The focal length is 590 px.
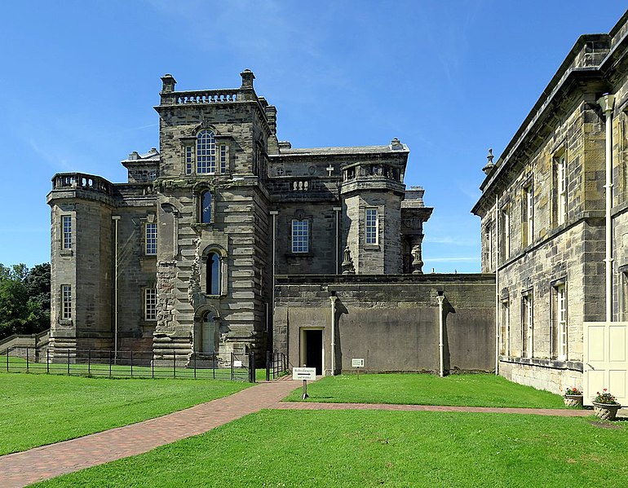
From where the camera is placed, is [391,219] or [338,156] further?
[338,156]

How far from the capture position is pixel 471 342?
81.6ft

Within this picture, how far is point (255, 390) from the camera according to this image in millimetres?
19656

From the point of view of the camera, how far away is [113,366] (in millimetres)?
30234

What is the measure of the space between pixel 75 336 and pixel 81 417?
74.4 feet

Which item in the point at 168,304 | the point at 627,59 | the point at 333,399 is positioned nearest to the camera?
the point at 627,59

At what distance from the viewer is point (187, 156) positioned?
32438mm

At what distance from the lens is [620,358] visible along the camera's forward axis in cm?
1330

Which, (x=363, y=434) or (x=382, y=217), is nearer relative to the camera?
(x=363, y=434)

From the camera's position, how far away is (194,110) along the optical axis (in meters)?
32.4

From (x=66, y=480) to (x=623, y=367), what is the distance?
11.6m

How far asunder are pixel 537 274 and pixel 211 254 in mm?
18249

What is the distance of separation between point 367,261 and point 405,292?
24.5 feet

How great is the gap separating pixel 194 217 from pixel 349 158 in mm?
12617

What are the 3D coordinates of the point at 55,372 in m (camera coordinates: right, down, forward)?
(-11.61, 5.78, 26.53)

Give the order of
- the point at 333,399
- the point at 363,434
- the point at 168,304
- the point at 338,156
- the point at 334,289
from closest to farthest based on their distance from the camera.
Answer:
1. the point at 363,434
2. the point at 333,399
3. the point at 334,289
4. the point at 168,304
5. the point at 338,156

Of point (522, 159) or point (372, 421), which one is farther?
point (522, 159)

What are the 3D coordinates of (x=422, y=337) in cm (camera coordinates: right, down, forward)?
(456, 396, 2498)

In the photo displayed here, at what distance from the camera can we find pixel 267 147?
140ft

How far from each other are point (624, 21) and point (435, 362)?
15087 mm

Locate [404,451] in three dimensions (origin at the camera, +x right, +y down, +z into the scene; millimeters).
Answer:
(1509, 3452, 9820)

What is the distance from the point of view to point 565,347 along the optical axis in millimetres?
16359

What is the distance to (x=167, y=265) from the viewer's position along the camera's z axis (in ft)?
107
